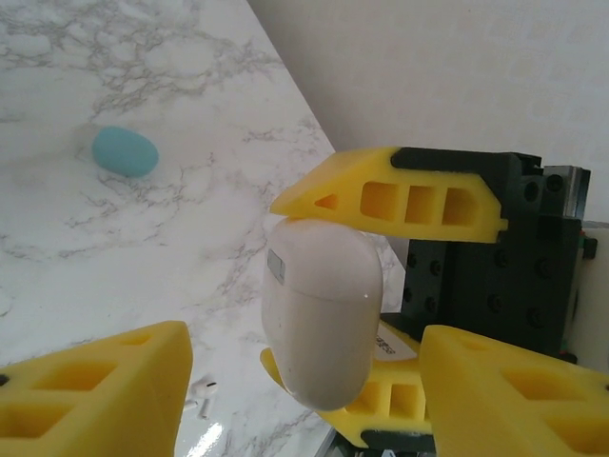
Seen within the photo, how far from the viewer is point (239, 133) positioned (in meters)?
0.51

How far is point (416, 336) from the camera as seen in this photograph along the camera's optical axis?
0.14 m

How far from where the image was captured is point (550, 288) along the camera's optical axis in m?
0.11

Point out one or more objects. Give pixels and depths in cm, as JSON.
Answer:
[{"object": "teal bud", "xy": [124, 150], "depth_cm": 35.4}, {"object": "table", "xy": [143, 248], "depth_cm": 36.0}, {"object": "case", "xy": [319, 324], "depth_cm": 7.8}, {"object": "white bud", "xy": [205, 395], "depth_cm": 35.0}]

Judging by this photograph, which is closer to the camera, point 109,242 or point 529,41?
point 109,242

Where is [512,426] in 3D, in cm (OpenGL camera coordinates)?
(3.0, -2.8, -5.3)

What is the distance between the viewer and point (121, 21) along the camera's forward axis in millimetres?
440

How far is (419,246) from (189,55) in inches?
18.26

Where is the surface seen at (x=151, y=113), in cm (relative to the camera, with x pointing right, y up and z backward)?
(-17.3, 13.1, -42.4)

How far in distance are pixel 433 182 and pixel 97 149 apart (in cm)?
33.7

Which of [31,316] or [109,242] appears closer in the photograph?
[31,316]

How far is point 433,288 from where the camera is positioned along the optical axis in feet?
0.50

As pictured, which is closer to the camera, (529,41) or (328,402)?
(328,402)

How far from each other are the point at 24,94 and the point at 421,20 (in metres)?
0.55

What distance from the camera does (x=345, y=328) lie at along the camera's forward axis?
0.08 m

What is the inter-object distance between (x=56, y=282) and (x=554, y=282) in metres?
0.34

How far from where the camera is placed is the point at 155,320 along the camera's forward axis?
343 mm

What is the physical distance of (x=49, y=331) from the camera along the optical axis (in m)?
0.28
